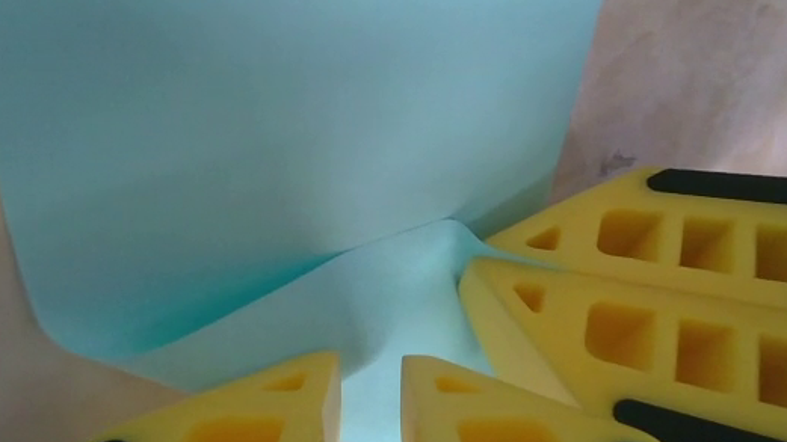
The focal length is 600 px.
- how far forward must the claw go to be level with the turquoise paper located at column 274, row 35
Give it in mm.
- ~7 millimetres
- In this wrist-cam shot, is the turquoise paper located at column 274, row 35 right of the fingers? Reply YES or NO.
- NO
